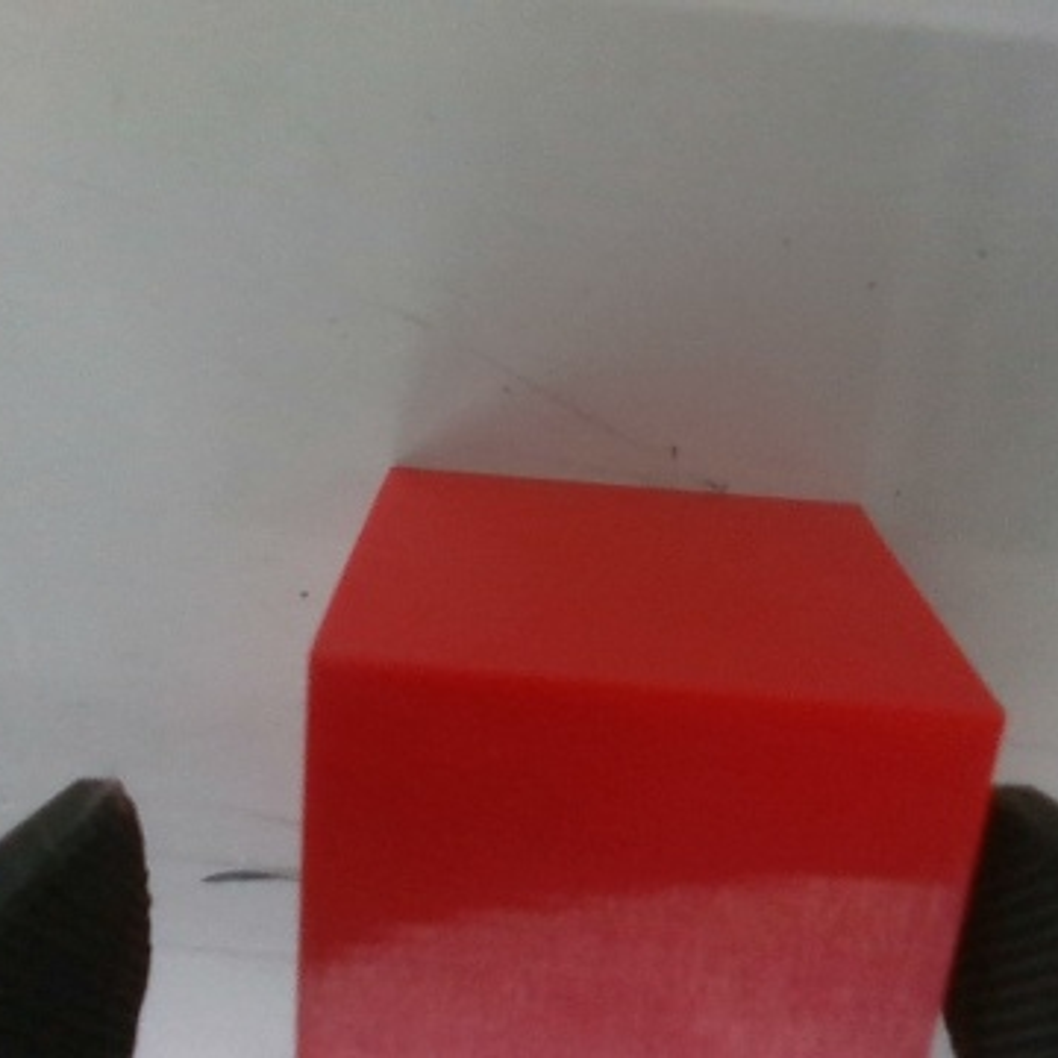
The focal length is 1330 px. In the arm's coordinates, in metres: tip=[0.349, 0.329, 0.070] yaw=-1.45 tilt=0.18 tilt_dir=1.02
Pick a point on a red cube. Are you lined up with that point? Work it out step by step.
Red cube: at (645, 733)
Going straight down, the gripper lands at: (546, 881)
Error right in the picture ≈ 0.008 m
Error up in the picture ≈ 0.019 m
Picture right, in the arm's axes = (cos(yaw), sin(yaw)) = (cos(-1.45), sin(-1.45)) = (0.121, -0.993)
Picture up, in the arm's axes = (-sin(yaw), cos(yaw)) = (0.993, 0.121)
Move = error right × picture right + error up × picture up = 0.008 × (0.121, -0.993) + 0.019 × (0.993, 0.121) = (0.020, -0.006) m
Goal = tip + move = (0.349, 0.329) + (0.020, -0.006) = (0.369, 0.323) m
Length of the move = √(0.020² + (-0.006)²) = 0.021 m
Lined up (within 0.02 m)? 0.021 ≥ 0.02, so no
